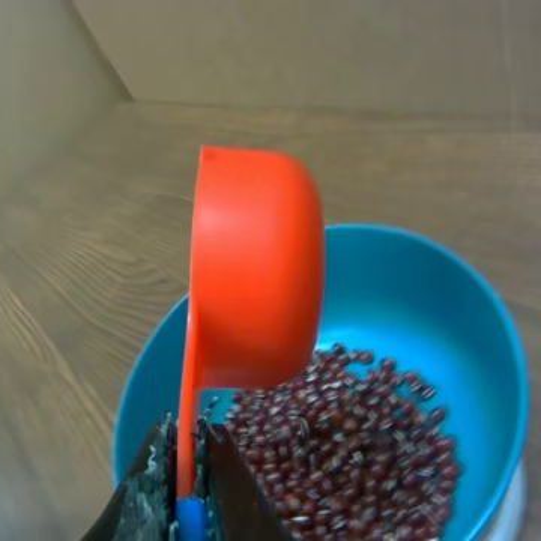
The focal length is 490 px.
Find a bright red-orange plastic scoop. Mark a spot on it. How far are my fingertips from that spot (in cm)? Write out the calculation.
Where the fingertips would meet: at (199, 447), depth ≈ 9.5 cm
Bright red-orange plastic scoop: at (256, 224), depth ≈ 10.0 cm
Ahead = object depth - fingertip depth = 10.0 - 9.5 = 0.5 cm
Right of the fingertips ≈ 1.2 cm
Down from the fingertips ≈ -4.4 cm
Total distance = √(ahead² + right² + down²) = √(0.5² + 1.2² + (-4.4)²) = 4.6 cm
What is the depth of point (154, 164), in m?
0.670
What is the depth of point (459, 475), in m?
0.197
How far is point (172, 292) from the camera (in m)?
0.451
